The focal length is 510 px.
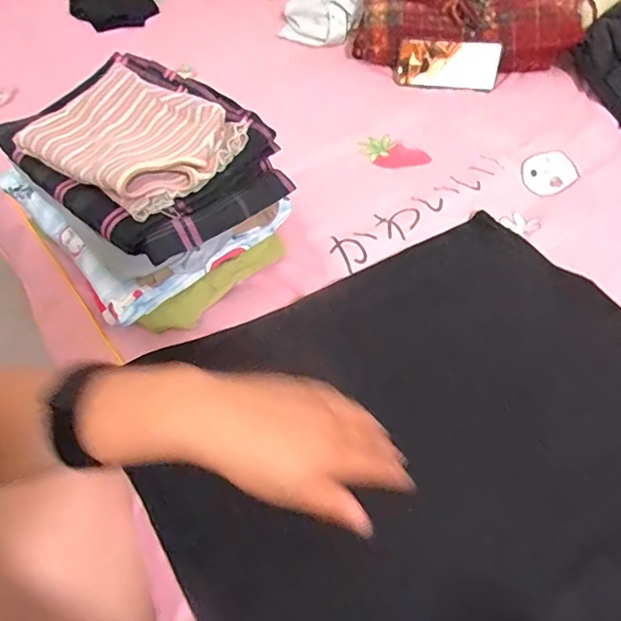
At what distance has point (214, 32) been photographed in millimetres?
1024

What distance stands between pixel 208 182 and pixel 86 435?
0.27 m

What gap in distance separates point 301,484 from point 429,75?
74.8 cm

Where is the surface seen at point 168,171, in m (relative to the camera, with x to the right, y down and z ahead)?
(-0.127, -0.124, 0.446)

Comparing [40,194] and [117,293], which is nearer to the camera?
[117,293]

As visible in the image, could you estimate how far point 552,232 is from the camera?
59.9 centimetres

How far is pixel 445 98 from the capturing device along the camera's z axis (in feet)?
2.69

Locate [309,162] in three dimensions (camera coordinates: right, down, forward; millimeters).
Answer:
(-3, -205, 700)

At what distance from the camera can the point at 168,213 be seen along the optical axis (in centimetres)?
44.8

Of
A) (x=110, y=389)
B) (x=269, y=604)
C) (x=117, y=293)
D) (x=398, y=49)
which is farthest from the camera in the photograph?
(x=398, y=49)

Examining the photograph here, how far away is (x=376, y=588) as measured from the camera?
0.38 meters

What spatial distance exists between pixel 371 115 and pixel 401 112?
0.05 meters

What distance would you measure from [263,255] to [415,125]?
370mm

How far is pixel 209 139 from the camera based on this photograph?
0.46 metres

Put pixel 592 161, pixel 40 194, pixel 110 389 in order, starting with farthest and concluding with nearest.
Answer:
1. pixel 592 161
2. pixel 40 194
3. pixel 110 389

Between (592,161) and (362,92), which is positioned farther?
(362,92)

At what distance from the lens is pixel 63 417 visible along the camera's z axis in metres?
0.29

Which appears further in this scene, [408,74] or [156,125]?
[408,74]

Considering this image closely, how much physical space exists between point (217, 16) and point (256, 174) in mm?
743

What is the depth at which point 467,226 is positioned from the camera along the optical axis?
1.966 feet

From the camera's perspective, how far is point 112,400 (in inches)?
11.37

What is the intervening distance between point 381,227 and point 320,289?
4.59 inches

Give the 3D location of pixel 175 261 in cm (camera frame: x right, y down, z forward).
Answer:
(-12.4, -4.5, 46.0)
